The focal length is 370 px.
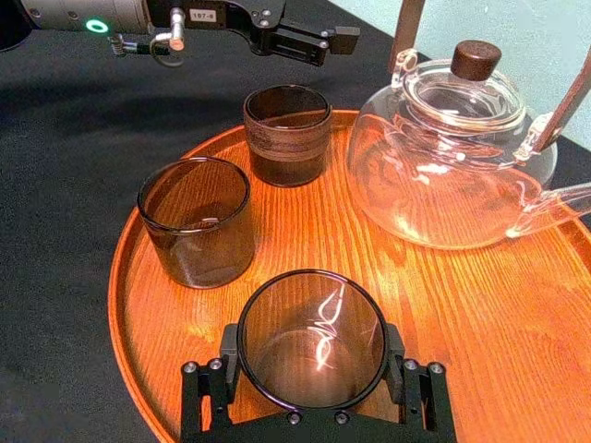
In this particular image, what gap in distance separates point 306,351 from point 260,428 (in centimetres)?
7.3

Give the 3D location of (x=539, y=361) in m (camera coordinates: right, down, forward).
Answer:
(0.140, 0.078, 0.209)

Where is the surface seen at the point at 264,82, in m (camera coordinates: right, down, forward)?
(-0.041, -0.179, 0.449)

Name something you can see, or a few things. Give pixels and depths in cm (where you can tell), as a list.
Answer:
- glass (313, 336)
- tray (461, 305): 23.5 cm

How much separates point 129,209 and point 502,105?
27.9 centimetres

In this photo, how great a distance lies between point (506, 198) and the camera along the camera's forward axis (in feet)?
0.74

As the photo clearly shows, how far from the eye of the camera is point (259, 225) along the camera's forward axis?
0.922ft

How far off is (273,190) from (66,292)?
16.8cm

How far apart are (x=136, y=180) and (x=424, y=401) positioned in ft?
0.92

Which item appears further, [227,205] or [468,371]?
[227,205]

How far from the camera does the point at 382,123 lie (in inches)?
9.87

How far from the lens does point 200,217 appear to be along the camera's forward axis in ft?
0.91

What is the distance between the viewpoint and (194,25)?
0.27 m

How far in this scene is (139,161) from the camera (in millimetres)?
337

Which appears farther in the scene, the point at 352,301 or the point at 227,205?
the point at 227,205

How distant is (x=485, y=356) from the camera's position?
21.1 centimetres

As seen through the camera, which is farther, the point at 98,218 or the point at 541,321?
the point at 98,218

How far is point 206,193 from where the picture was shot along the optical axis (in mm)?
261
